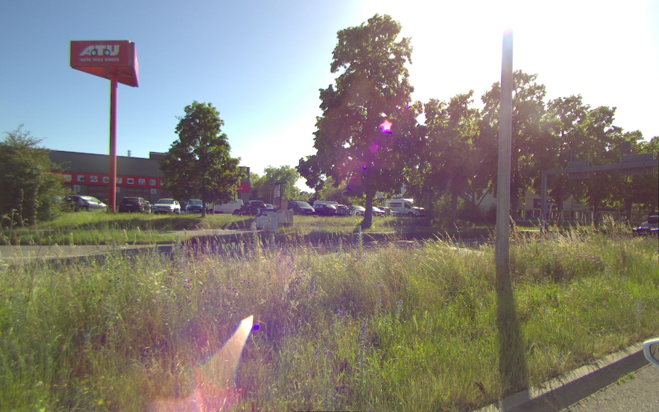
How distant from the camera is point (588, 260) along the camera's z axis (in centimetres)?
697

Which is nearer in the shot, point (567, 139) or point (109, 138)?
point (109, 138)

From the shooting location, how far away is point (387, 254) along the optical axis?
557 centimetres

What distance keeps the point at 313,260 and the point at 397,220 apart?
3105 cm

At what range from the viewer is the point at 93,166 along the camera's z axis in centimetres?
4606

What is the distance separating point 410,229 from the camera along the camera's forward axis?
2461cm

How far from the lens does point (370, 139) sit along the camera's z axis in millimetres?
26602

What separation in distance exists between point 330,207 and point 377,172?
9644 mm

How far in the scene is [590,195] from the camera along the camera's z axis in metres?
48.5

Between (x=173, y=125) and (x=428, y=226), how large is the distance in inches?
878

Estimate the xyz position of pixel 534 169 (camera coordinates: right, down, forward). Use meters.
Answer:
(21.00, -3.87, 35.05)

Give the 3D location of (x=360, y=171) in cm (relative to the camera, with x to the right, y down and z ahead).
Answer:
(228, -280, 2681)

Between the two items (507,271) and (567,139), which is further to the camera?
(567,139)

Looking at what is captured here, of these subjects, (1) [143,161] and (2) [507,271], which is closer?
(2) [507,271]

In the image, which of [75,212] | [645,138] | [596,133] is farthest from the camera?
[645,138]

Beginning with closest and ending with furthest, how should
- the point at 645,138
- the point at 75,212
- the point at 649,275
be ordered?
the point at 649,275 < the point at 75,212 < the point at 645,138

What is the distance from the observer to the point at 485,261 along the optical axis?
18.7 ft

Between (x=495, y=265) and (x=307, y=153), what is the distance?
24.3 metres

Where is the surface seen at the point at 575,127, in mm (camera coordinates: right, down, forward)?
(28927, -9278, 40136)

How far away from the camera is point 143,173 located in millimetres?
48972

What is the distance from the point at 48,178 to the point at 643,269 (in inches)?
1180

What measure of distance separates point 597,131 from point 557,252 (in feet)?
174

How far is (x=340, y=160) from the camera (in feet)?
88.6
